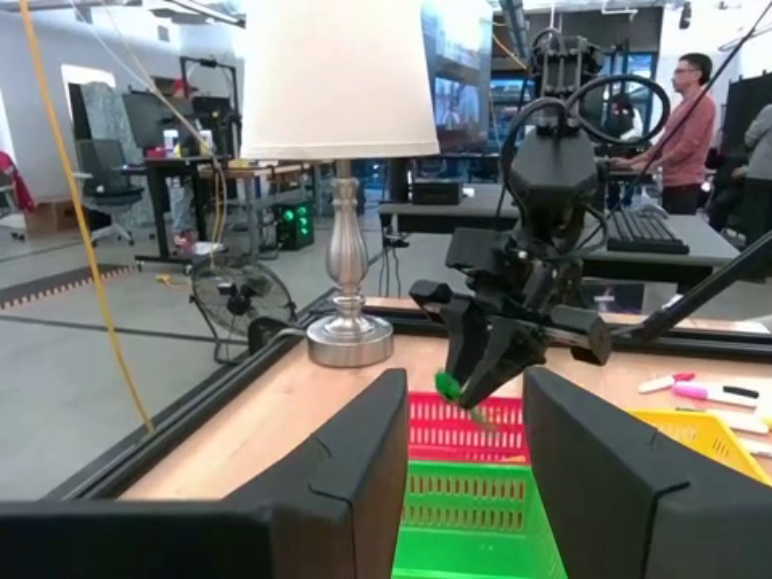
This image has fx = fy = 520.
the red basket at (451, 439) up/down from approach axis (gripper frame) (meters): down: 0.267
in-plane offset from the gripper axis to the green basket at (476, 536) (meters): right: 0.041; down: 0.265
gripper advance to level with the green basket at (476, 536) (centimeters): 22.5
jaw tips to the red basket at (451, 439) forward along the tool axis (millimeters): 355
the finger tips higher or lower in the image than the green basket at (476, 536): higher
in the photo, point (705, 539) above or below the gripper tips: below
